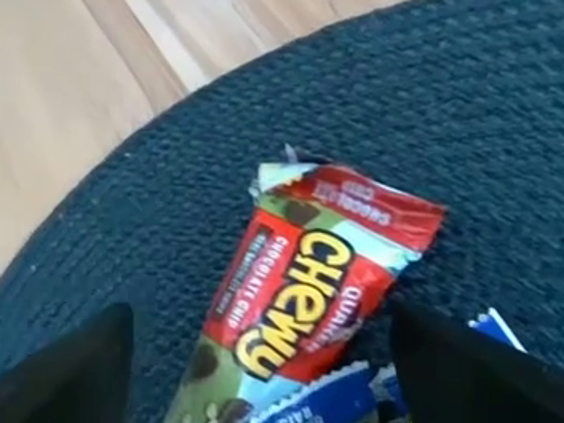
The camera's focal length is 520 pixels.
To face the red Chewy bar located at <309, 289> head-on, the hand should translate 9 mm right and 6 mm up.
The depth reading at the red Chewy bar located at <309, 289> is 109 mm.
